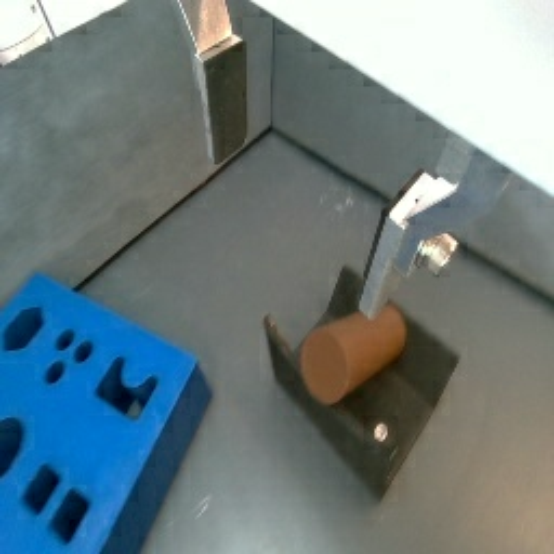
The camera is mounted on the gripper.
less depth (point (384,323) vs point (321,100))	Point (384,323).
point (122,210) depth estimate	44.5cm.
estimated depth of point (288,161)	50.1cm.
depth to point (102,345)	31.3cm.
